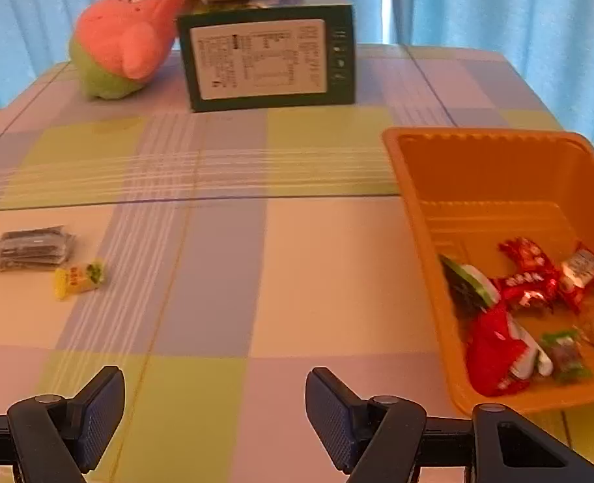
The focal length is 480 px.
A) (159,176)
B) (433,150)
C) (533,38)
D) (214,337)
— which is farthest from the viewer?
(533,38)

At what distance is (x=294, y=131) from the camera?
0.537 meters

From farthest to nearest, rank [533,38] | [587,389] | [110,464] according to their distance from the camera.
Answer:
[533,38] → [110,464] → [587,389]

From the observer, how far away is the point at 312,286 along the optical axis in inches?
14.60

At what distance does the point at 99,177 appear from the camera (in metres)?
0.487

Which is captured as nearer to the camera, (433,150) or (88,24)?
(433,150)

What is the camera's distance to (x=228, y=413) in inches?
11.51

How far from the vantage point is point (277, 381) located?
310mm

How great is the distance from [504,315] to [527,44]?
66.2 cm

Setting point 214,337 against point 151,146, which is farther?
point 151,146

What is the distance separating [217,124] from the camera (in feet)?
1.819

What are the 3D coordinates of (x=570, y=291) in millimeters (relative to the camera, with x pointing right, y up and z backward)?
(209, -35, -329)

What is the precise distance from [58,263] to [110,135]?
0.220 m

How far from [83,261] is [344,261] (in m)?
0.222

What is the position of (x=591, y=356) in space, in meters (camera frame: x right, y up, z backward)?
(0.223, -0.080, -0.310)

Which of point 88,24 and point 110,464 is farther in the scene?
point 88,24

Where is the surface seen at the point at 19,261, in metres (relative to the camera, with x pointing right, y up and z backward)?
(-0.241, -0.016, -0.380)

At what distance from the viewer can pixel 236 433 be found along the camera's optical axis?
28.2 centimetres

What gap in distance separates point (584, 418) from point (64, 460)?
0.326 meters

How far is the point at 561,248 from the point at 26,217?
514 mm

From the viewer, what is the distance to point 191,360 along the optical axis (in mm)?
323

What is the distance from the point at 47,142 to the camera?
0.551 metres

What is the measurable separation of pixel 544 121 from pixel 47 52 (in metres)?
1.079
